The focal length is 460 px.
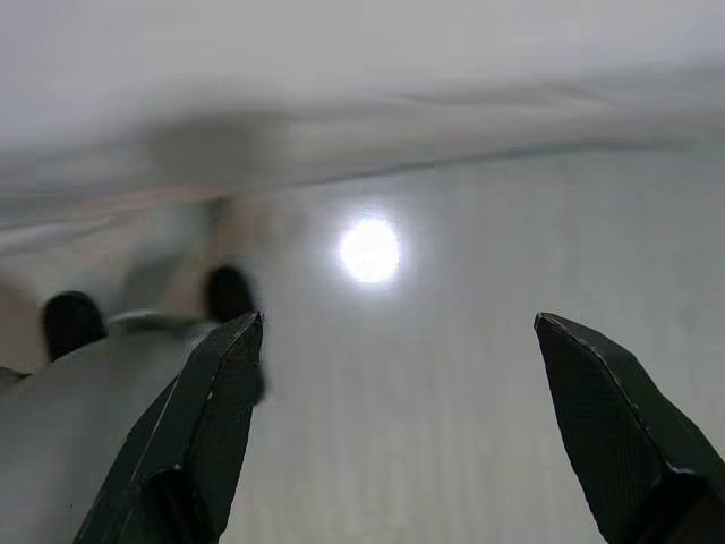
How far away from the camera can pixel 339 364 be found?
612 millimetres

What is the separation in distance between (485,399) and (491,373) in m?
0.037

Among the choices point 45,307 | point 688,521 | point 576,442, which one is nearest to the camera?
point 688,521

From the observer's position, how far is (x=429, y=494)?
63.2 centimetres

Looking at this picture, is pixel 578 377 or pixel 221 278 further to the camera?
pixel 221 278

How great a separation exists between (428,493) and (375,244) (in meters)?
0.352

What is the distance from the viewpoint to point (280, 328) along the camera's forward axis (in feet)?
1.975

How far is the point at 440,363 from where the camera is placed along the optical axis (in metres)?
0.622

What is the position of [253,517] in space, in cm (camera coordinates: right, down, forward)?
(-14.6, 33.7, 61.5)

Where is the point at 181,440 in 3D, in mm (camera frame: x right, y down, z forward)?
(-28, 27, 70)

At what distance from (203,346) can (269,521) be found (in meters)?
0.628

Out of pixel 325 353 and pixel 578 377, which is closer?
pixel 578 377

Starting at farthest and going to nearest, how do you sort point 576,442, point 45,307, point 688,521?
1. point 45,307
2. point 576,442
3. point 688,521

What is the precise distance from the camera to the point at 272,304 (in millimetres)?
599

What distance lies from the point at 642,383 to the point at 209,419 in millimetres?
75

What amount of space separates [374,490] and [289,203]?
0.403 m

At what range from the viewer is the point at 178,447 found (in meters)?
0.069

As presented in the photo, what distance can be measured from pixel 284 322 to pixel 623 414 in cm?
54.8

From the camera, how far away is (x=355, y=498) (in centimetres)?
62.4

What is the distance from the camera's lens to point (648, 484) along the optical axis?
2.69 inches

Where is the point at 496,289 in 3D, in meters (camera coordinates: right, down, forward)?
(0.181, 0.030, 0.614)

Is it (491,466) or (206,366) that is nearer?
(206,366)

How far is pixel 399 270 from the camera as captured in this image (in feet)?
1.993
